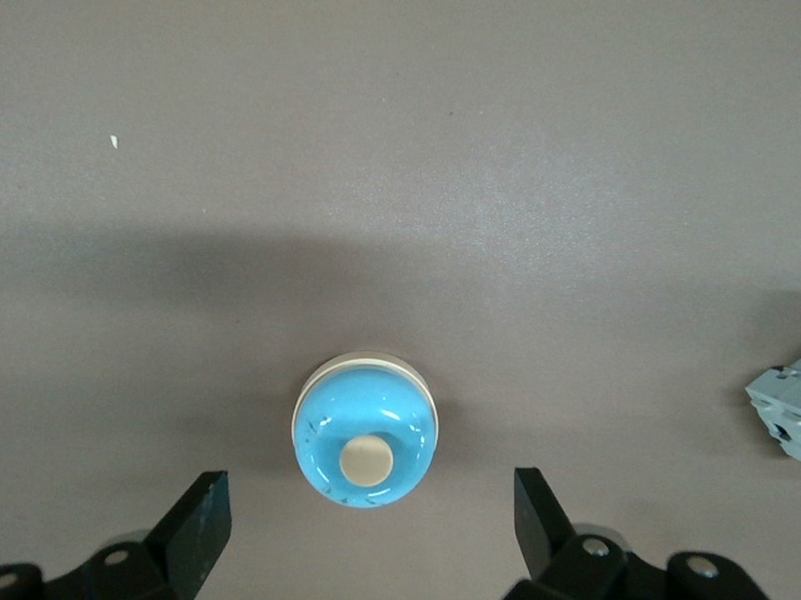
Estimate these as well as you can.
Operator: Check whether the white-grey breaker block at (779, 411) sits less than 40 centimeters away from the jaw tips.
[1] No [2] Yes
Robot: 2
